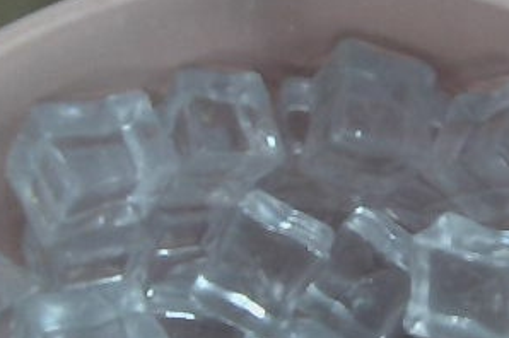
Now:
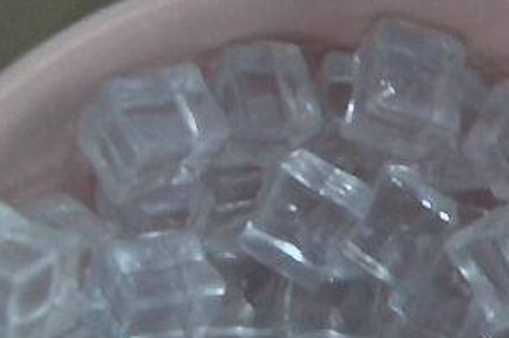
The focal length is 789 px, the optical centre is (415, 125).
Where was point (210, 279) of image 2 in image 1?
[154, 335]
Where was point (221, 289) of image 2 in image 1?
out of view
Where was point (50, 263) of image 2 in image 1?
out of view
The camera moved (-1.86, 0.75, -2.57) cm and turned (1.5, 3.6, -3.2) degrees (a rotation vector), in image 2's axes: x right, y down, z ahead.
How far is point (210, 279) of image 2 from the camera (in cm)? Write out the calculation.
In image 1: (154, 335)
Lens distortion: small
Corrected for the turn = (154, 335) rotated by (-1.5, -3.6, 3.2) degrees = (83, 346)
Disparity in x = 83 - 210 = -127 px
Pixels from centre = 83 - 415 = -332 px
Depth = (focal length * move right - pixels from centre * move ahead) / disparity = (789 * (-1.86) - (-332) * (-2.57)) / (-127) = (-1467.54 - 853.24) / (-127) = -2320.78 / (-127) = 18.3 cm
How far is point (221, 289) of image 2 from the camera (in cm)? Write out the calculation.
In image 1: out of view, so can't triangulate
Estimated depth ≈ 18.3 cm
